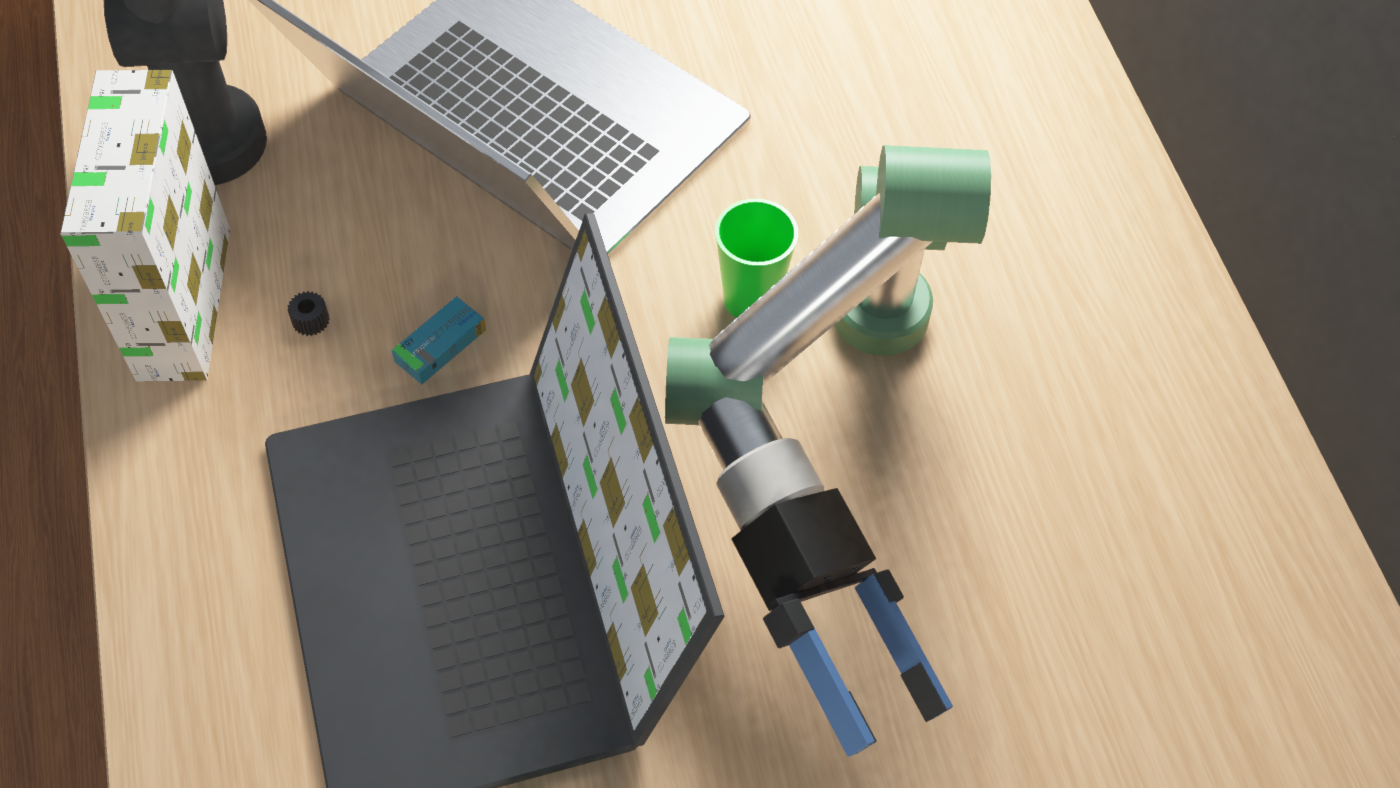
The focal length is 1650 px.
farther target (the spot at column 697, row 626, the gear @ column 308, row 313):
The gear @ column 308, row 313.
farther target (the spot at column 1124, row 243, the spot at column 758, row 423):
The spot at column 1124, row 243.
distance camera to the cup @ column 753, row 242:
1.48 meters.
depth to the laptop @ column 536, row 107:
1.61 meters.
the box @ column 439, row 340 z-depth:
1.46 meters.
